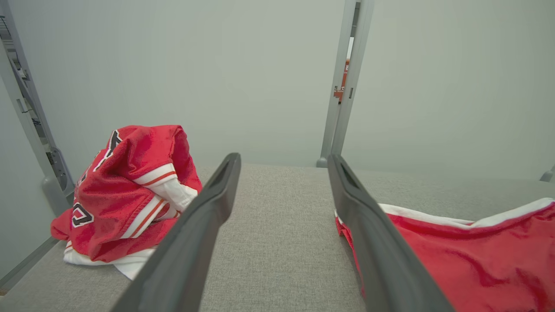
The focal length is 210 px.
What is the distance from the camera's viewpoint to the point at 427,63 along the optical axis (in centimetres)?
64.7

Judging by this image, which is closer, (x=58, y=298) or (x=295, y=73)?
(x=58, y=298)

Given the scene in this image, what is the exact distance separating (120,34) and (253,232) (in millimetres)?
688

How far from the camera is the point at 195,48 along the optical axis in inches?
24.50

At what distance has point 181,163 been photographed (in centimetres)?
33.6

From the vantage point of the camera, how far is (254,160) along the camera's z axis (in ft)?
2.57

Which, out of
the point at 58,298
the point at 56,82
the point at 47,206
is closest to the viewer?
the point at 58,298

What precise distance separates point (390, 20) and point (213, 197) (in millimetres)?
741

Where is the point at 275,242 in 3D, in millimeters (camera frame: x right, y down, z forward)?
(0, 120, 273)

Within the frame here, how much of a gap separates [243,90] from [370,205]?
65.3 centimetres

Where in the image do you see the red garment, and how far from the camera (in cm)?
[468,255], 21.9 cm

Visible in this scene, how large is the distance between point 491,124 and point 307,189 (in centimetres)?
81.9

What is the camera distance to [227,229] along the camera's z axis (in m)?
0.29

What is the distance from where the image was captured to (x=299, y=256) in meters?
0.26

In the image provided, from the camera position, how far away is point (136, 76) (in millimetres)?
648

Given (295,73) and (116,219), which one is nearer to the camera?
(116,219)

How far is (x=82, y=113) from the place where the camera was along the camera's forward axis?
689 mm

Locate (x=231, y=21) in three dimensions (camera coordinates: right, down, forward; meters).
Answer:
(-0.126, -0.365, 0.596)
